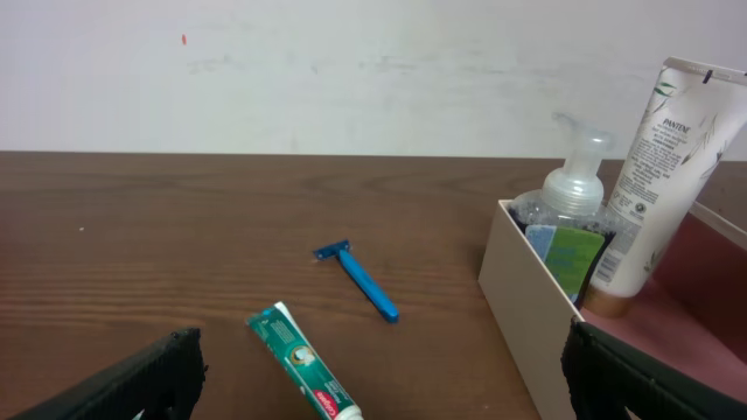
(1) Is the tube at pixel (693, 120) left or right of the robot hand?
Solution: right
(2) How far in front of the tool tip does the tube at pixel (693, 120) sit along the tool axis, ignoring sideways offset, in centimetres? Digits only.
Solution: 18.4
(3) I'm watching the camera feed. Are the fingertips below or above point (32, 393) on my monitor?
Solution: above
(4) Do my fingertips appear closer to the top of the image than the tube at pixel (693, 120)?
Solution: no
